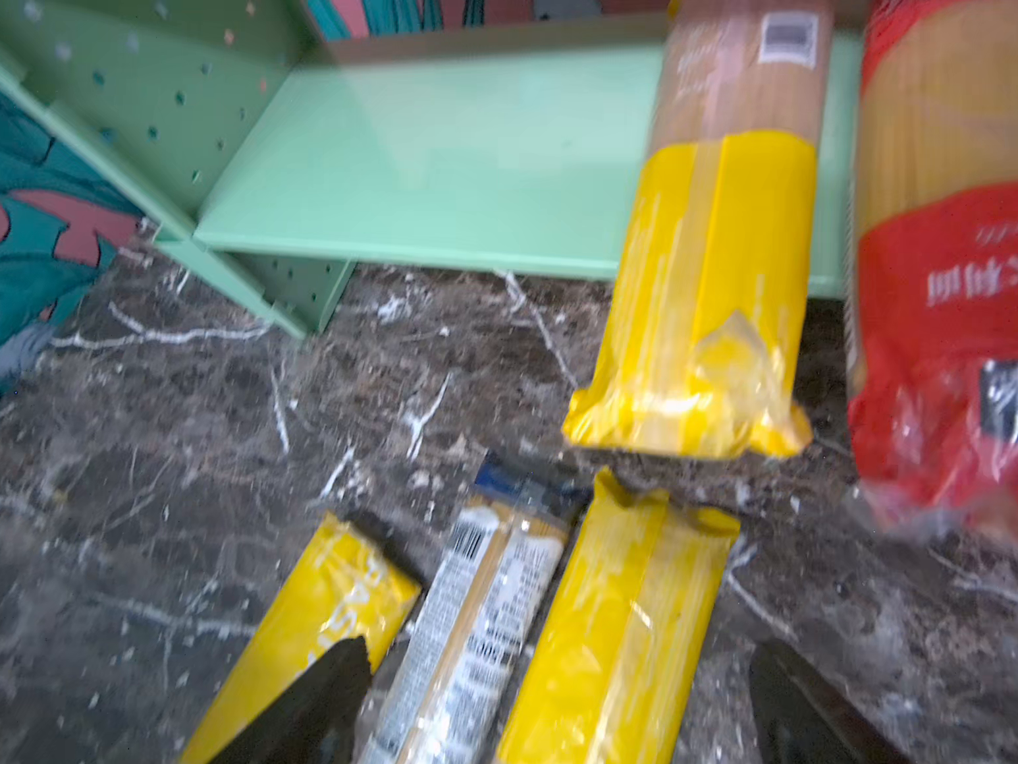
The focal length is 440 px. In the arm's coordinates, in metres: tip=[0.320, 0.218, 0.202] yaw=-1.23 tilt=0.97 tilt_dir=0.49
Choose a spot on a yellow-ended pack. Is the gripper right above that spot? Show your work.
Yellow-ended pack: pixel (598, 710)
Going straight down, the gripper lands at: (617, 662)
Gap right in the picture ~ -0.011 m
Gap up in the picture ~ -0.020 m
Picture right, in the arm's axes = (cos(yaw), sin(yaw)) = (cos(-1.23), sin(-1.23)) = (0.334, -0.942)
Picture up, in the arm's axes = (-sin(yaw), cos(yaw)) = (0.942, 0.334)
Move = gap right * picture right + gap up * picture up = -0.011 * (0.334, -0.942) + (-0.020) * (0.942, 0.334) = (-0.023, 0.004) m
Goal = tip + move = (0.320, 0.218) + (-0.023, 0.004) = (0.297, 0.222) m
Distance to move = sqrt((-0.023)**2 + 0.004**2) = 0.023 m
Lined up (within 0.02 m)? 0.023 >= 0.02, so no
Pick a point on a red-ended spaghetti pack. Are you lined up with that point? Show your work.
Red-ended spaghetti pack: pixel (989, 352)
Going straight down, the gripper lands at: (617, 662)
Gap right in the picture ~ 0.119 m
Gap up in the picture ~ 0.069 m
Picture right, in the arm's axes = (cos(yaw), sin(yaw)) = (cos(-1.23), sin(-1.23)) = (0.334, -0.942)
Picture up, in the arm's axes = (-sin(yaw), cos(yaw)) = (0.942, 0.334)
Move = gap right * picture right + gap up * picture up = 0.119 * (0.334, -0.942) + 0.069 * (0.942, 0.334) = (0.105, -0.089) m
Goal = tip + move = (0.320, 0.218) + (0.105, -0.089) = (0.425, 0.129) m
Distance to move = sqrt(0.105**2 + (-0.089)**2) = 0.138 m
Lined up (within 0.02 m)? 0.138 >= 0.02, so no
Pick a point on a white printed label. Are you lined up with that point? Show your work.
White printed label: pixel (791, 28)
Going straight down, the gripper lands at: (617, 662)
Gap right in the picture ~ 0.112 m
Gap up in the picture ~ 0.247 m
Picture right, in the arm's axes = (cos(yaw), sin(yaw)) = (cos(-1.23), sin(-1.23)) = (0.334, -0.942)
Picture up, in the arm's axes = (-sin(yaw), cos(yaw)) = (0.942, 0.334)
Move = gap right * picture right + gap up * picture up = 0.112 * (0.334, -0.942) + 0.247 * (0.942, 0.334) = (0.270, -0.023) m
Goal = tip + move = (0.320, 0.218) + (0.270, -0.023) = (0.590, 0.195) m
Distance to move = sqrt(0.270**2 + (-0.023)**2) = 0.271 m
Lined up (within 0.02 m)? 0.271 >= 0.02, so no
